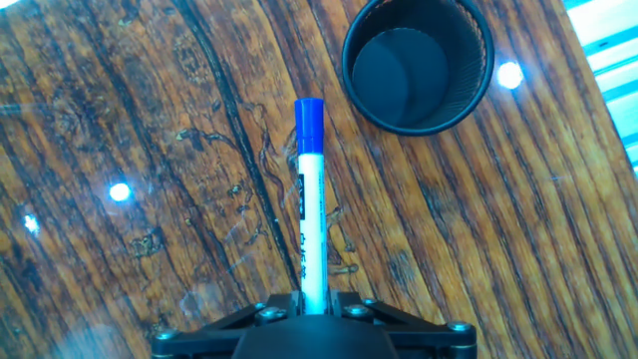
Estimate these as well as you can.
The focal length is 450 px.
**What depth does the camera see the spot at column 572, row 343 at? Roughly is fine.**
0.38 meters

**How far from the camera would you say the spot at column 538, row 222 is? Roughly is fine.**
0.37 meters

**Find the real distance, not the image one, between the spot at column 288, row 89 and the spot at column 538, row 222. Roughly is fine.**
0.23 meters

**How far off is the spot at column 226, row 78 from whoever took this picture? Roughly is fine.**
0.37 meters

